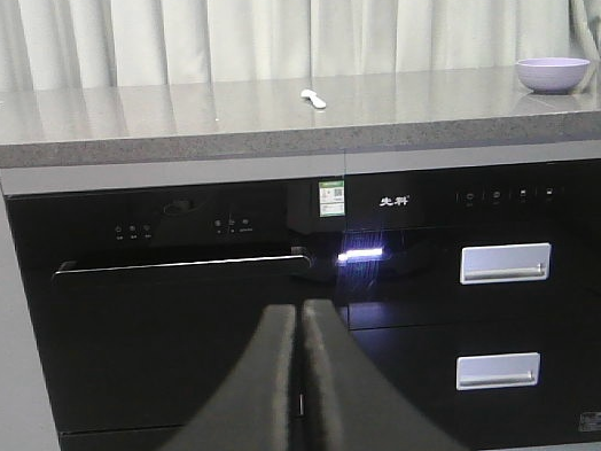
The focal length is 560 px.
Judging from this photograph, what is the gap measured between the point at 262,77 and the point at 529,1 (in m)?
0.739

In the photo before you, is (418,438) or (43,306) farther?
(43,306)

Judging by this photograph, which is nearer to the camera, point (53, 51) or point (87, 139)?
point (87, 139)

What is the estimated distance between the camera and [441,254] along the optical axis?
999mm

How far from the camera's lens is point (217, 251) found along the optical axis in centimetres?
97.4

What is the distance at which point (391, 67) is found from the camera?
155.4 cm

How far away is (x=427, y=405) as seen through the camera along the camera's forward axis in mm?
1133

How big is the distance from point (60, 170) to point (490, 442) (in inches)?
39.69

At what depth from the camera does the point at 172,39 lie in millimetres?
1419

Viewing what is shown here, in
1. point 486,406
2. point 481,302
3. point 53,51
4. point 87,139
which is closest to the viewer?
point 87,139

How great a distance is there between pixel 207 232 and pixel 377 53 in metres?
0.829

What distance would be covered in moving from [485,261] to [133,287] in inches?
25.06

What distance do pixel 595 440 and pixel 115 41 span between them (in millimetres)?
1434

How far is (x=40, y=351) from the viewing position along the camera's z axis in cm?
106.1

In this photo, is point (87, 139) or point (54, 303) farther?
point (54, 303)

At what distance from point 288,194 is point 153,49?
718 millimetres

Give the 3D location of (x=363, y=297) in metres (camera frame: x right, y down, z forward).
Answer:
(0.111, 0.129, 1.029)

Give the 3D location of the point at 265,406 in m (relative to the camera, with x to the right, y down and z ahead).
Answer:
(-0.005, 0.025, 0.081)

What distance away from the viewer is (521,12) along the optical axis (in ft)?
5.000

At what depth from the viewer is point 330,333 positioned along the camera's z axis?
88mm

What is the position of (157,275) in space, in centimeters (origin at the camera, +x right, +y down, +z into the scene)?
(-24.3, 8.6, 97.7)

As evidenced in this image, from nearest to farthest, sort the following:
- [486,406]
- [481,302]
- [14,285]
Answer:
[14,285]
[481,302]
[486,406]

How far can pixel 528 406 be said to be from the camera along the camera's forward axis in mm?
1209
